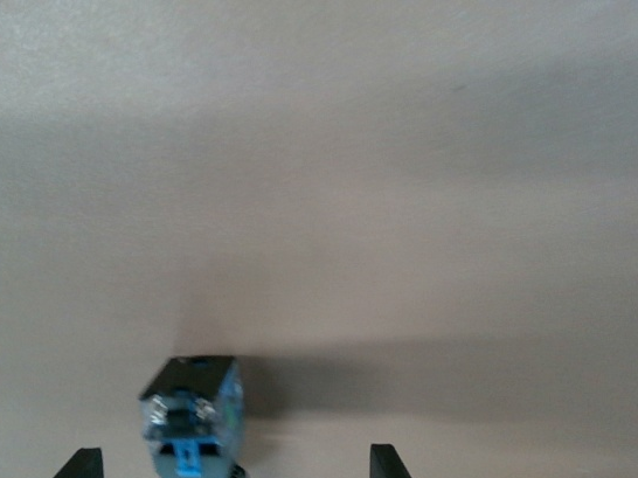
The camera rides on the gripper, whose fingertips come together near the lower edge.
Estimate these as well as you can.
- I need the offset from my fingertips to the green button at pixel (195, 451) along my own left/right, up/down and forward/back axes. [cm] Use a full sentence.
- The green button at pixel (195, 451) is 1.4 centimeters left, 0.6 centimeters up and 0.8 centimeters back.
